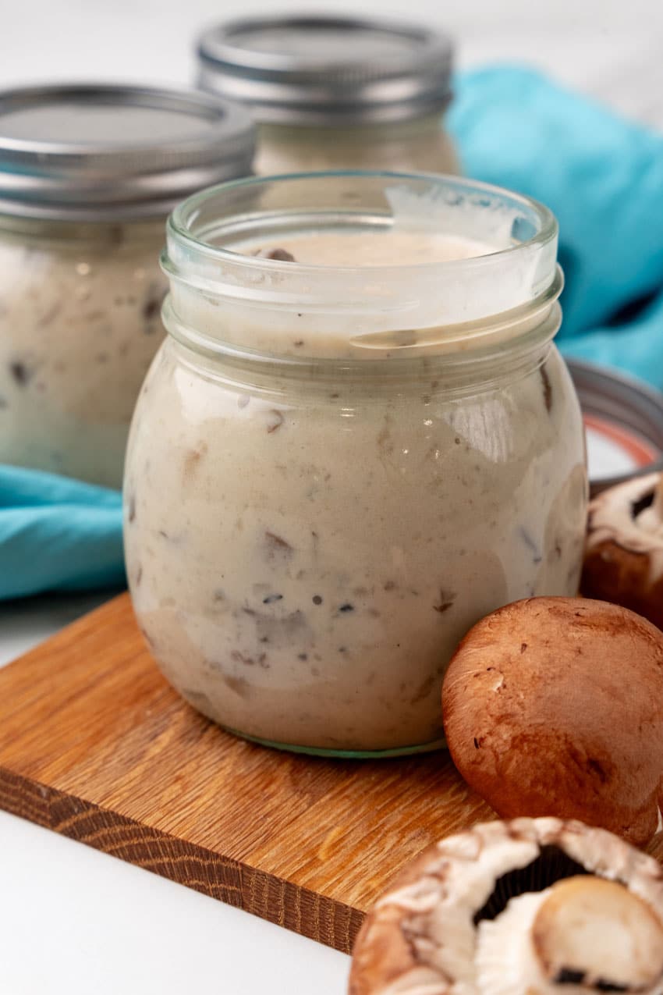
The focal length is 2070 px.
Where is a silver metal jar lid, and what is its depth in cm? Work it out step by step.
Pixel: (327, 68)
Edges: (200, 62), (450, 73)
Size in pixels = √((450 − 200)² + (73 − 62)²) = 250 px
Real size ≈ 8.4 cm
Distance = focal length × real size / size in pixels = 2070 × 8.4 / 250 = 69.6 cm
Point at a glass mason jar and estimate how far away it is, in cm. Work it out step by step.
Pixel: (347, 452)
Edges: (287, 746), (406, 177)
Size in pixels = √((406 − 287)² + (746 − 177)²) = 581 px
Real size ≈ 12.8 cm
Distance = focal length × real size / size in pixels = 2070 × 12.8 / 581 = 45.6 cm
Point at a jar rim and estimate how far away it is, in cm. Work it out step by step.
Pixel: (368, 286)
Edges: (162, 257), (556, 263)
Size in pixels = √((556 − 162)² + (263 − 257)²) = 394 px
Real size ≈ 8.6 cm
Distance = focal length × real size / size in pixels = 2070 × 8.6 / 394 = 45.2 cm
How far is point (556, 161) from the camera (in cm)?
81.9
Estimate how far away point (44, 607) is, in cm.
58.2
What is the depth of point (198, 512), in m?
0.456
